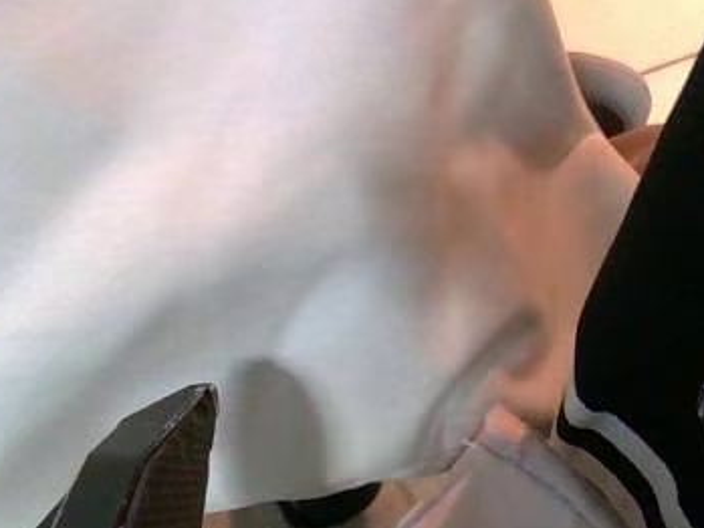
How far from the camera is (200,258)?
12.4 cm

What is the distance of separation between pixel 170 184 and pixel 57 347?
0.028 m

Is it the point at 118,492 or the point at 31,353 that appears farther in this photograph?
the point at 31,353

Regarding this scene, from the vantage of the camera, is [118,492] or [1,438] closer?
[118,492]

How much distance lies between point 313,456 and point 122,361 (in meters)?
0.042

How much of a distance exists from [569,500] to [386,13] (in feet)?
0.283

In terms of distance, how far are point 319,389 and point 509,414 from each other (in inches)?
1.32

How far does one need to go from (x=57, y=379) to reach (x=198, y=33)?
52mm

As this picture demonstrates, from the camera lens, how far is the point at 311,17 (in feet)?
0.404

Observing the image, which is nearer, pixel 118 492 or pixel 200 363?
pixel 118 492

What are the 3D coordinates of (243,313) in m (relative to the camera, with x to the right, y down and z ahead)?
(-0.016, 0.008, 0.124)

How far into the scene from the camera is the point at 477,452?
0.137 meters

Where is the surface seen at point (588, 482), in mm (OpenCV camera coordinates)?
(41, 38, 139)

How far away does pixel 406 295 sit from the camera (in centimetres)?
14.2

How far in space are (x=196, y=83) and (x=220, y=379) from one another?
0.144 ft

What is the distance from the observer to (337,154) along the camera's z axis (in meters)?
0.127

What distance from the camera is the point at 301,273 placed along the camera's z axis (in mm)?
132

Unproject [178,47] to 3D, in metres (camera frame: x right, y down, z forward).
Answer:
(-0.024, -0.030, 0.118)

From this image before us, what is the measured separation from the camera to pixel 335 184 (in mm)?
128

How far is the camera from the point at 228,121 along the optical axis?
121 mm

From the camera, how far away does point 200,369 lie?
123 millimetres
